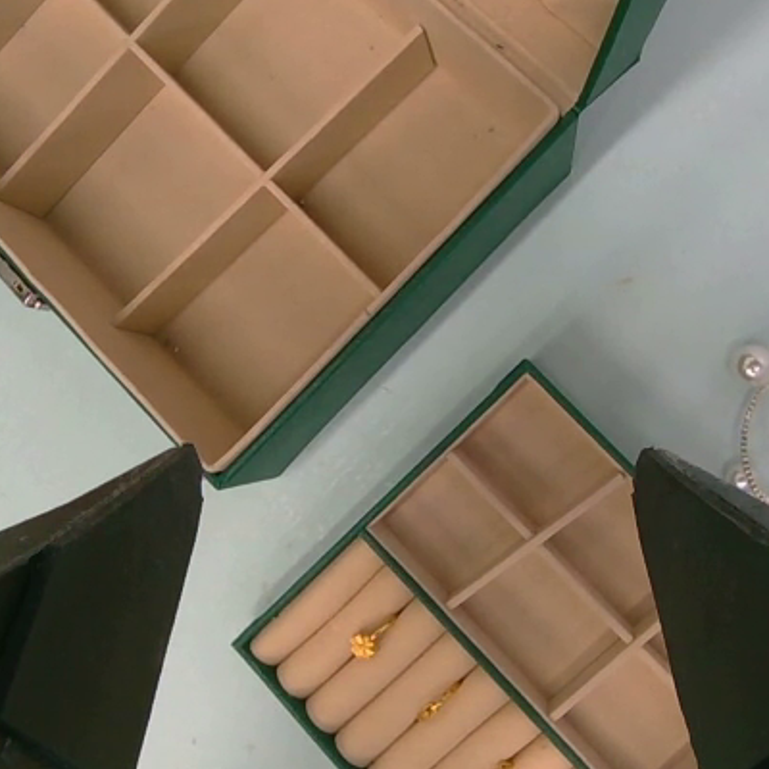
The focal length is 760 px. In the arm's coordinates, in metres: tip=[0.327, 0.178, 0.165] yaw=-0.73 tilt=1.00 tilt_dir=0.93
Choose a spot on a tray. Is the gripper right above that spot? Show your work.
Tray: at (302, 602)
Going straight down, the gripper lands at: (471, 462)
Error right in the picture ≈ -0.065 m
Error up in the picture ≈ -0.052 m
Picture right, in the arm's axes = (cos(yaw), sin(yaw)) = (cos(-0.73), sin(-0.73)) = (0.745, -0.667)
Picture up, in the arm's axes = (-sin(yaw), cos(yaw)) = (0.667, 0.745)
Move = error right · picture right + error up · picture up = -0.065 · (0.745, -0.667) + (-0.052) · (0.667, 0.745) = (-0.083, 0.005) m
Target = tip + move = (0.327, 0.178) + (-0.083, 0.005) = (0.244, 0.183) m
Length of the move = √((-0.083)² + 0.005²) = 0.083 m
Lined up (within 0.02 m)? 0.083 ≥ 0.02, so no
